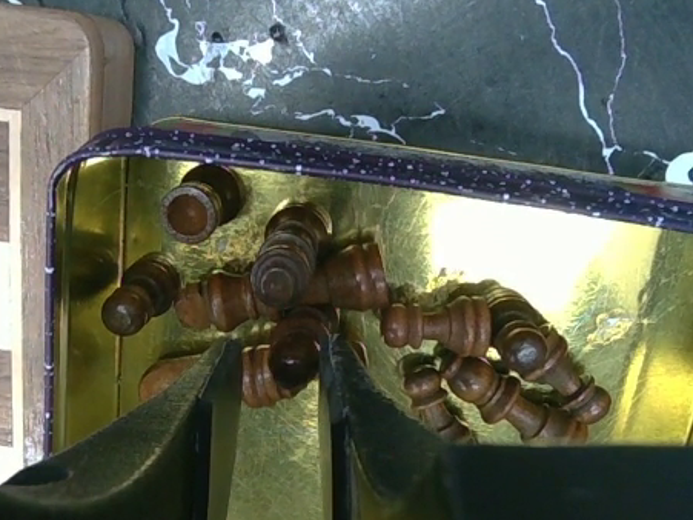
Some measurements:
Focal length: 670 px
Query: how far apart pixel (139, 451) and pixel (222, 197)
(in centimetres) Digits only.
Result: 9
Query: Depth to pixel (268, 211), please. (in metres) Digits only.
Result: 0.18
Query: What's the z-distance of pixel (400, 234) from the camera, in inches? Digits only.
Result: 7
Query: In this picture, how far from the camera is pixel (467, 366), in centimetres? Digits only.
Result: 18
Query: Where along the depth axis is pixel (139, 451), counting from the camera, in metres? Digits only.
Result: 0.08
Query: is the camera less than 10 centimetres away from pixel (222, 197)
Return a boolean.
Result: false
